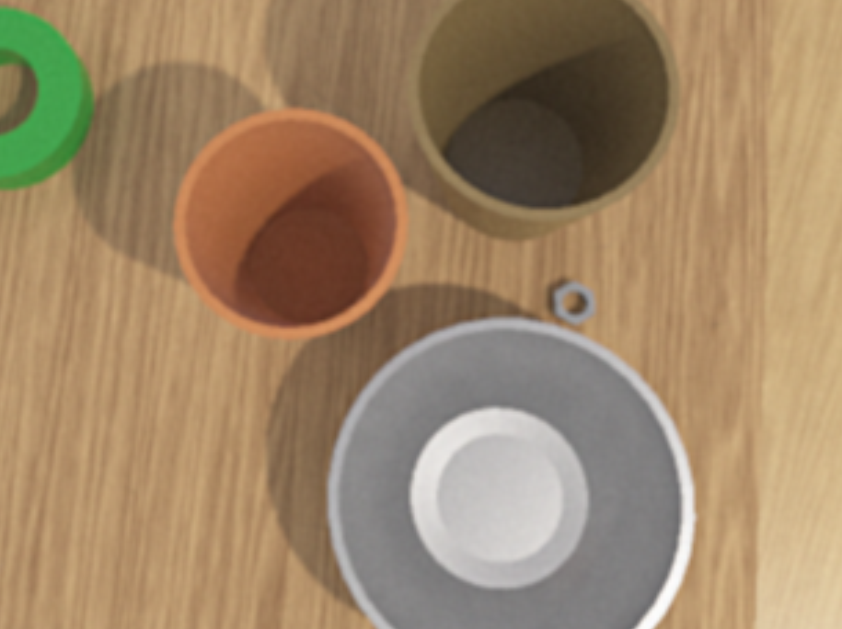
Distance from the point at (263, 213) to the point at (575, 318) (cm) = 11.0 cm
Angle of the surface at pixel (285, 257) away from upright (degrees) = 90 degrees
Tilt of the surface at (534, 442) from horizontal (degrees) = 3 degrees
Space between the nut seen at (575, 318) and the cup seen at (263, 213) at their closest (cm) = 5.9 cm
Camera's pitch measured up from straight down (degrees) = 7 degrees
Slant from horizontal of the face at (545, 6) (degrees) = 83 degrees
